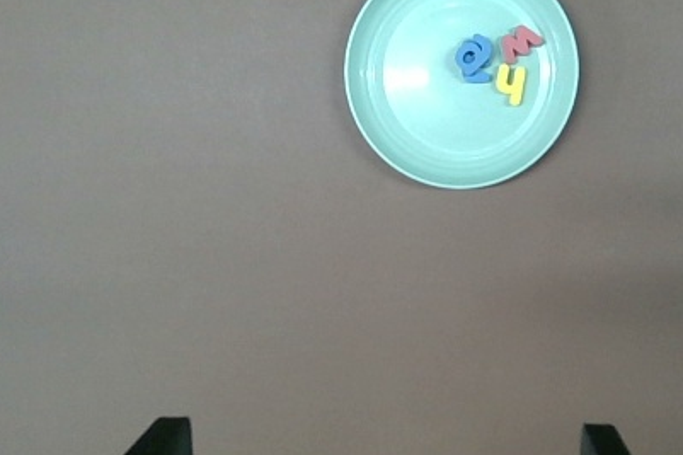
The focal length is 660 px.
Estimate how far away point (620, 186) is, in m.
0.59
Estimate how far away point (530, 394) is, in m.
0.62
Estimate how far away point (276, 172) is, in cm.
61.0
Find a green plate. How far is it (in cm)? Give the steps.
Pixel: (452, 132)
Endpoints: (346, 70), (578, 70)
Span in the image = 578 - 346 = 232 px
Physical span ≈ 19.8 cm
Depth = focal length · physical span / span in the image = 660 · 19.8 / 232 = 56.3 cm
